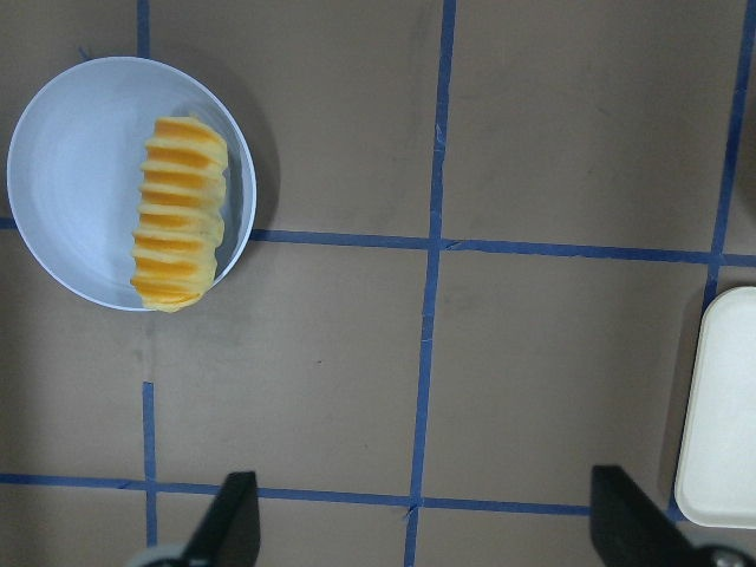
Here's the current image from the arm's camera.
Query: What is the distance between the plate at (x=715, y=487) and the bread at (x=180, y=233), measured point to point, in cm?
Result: ~51.5 centimetres
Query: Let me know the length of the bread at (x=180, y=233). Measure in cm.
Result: ~14.9 centimetres
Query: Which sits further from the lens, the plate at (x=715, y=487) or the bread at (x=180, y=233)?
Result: the plate
